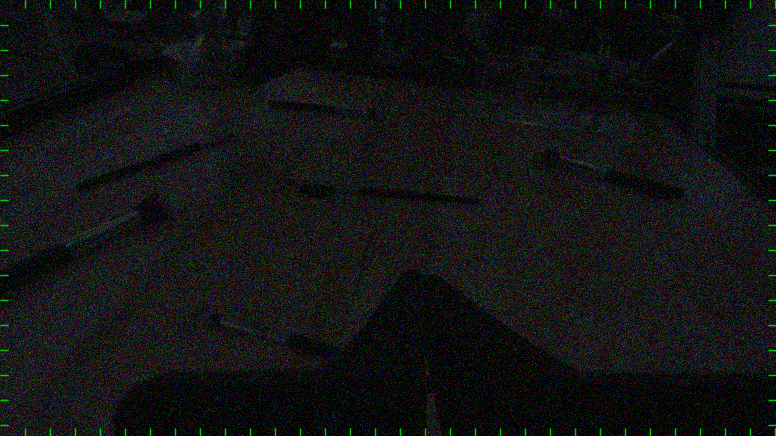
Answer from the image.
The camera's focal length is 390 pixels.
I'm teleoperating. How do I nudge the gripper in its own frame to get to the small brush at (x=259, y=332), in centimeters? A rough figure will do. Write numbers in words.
left by eight centimetres / down by seven centimetres / forward by eight centimetres
